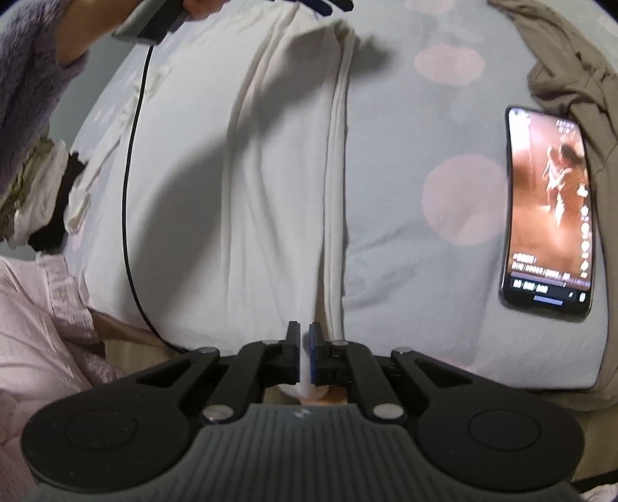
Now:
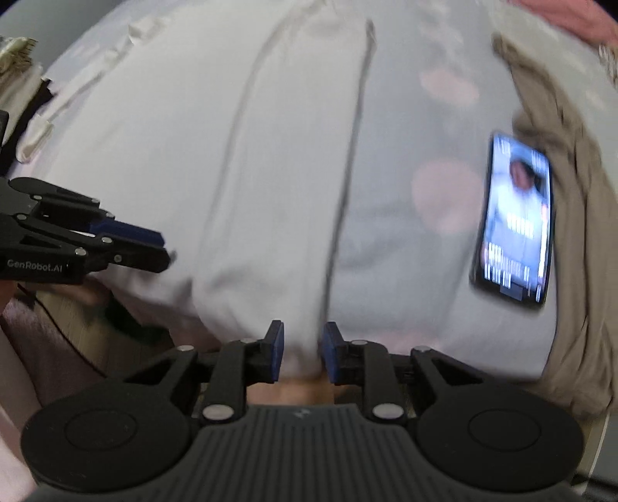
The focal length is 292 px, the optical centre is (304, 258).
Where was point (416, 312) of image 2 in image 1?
[439, 339]
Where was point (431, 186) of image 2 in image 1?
[444, 191]
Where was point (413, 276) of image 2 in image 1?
[433, 300]
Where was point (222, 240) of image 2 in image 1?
[243, 291]
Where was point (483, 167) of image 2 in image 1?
[502, 155]
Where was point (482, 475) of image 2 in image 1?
on the gripper
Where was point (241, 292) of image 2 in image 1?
[267, 338]
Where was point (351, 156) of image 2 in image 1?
[353, 178]
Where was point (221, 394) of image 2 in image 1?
on the gripper
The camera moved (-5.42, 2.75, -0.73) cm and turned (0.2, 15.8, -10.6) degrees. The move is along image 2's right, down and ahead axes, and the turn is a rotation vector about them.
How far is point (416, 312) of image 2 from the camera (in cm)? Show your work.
Match in image 1: (439, 339)
Lens distortion: too large to triangulate
Depth by eye ~ 20.2 cm
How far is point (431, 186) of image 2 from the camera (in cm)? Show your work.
Match in image 1: (444, 191)
Lens distortion: too large to triangulate
Depth by eye ~ 23.1 cm
